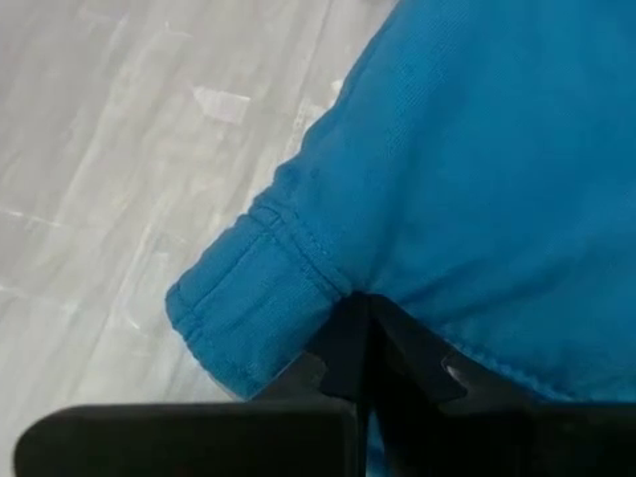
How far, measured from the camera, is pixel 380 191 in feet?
0.348

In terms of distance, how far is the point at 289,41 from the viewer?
14.3 centimetres

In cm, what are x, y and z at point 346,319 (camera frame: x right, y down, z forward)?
(0.6, 1.7, 9.0)

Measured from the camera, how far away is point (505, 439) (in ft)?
0.127

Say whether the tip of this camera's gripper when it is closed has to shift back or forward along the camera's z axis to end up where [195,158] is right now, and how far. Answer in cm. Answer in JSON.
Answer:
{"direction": "forward", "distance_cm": 2.8}

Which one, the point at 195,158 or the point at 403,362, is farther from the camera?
the point at 195,158

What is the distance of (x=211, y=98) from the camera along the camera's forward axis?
14.1 cm

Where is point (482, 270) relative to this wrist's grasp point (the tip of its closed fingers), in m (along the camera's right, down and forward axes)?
(0.032, -0.011, 0.005)

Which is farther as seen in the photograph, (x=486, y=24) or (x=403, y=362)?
(x=486, y=24)

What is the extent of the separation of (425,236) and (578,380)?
5.9 centimetres

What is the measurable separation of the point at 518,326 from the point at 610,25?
0.312ft

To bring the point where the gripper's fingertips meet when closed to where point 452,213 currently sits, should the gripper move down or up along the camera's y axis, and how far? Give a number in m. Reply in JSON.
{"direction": "up", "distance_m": 0.027}

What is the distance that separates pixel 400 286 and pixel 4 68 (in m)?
0.151

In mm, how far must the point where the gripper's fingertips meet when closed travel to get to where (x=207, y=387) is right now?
51

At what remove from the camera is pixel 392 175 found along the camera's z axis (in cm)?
10.8

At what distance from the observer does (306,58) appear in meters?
0.142

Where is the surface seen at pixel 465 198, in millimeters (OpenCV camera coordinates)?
(40, -11, 116)

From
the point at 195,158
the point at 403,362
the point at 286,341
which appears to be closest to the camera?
the point at 403,362

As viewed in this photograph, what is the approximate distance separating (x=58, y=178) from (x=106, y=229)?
25mm

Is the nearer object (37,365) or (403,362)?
(403,362)

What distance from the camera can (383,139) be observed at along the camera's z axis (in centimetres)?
10.7

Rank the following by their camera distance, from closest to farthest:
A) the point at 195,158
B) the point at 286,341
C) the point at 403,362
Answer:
the point at 403,362
the point at 286,341
the point at 195,158

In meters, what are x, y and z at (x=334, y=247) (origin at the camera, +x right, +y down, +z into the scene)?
(0.004, 0.002, 0.101)

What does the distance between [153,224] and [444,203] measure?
0.087 m

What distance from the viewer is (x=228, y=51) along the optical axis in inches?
5.67

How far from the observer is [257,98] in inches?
5.51

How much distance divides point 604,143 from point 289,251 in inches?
3.88
